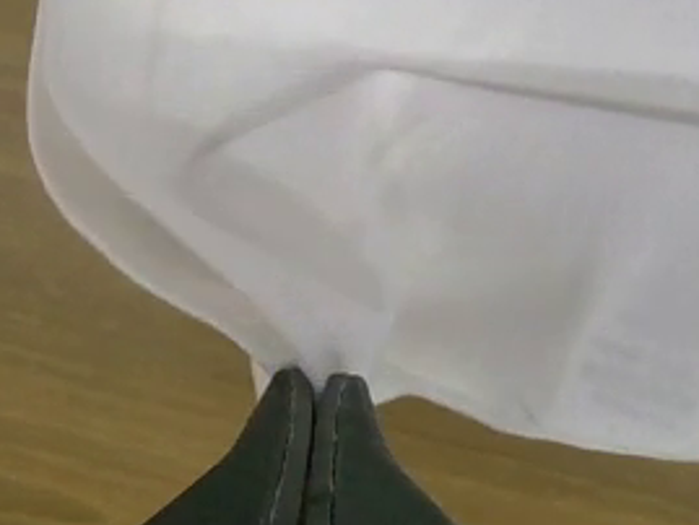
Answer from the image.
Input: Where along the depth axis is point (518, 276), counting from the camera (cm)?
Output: Somewhere near 19.9 centimeters.
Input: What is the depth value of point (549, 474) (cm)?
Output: Approximately 22.4 centimeters.
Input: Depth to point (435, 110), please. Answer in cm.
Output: Estimated at 19.0 centimeters.
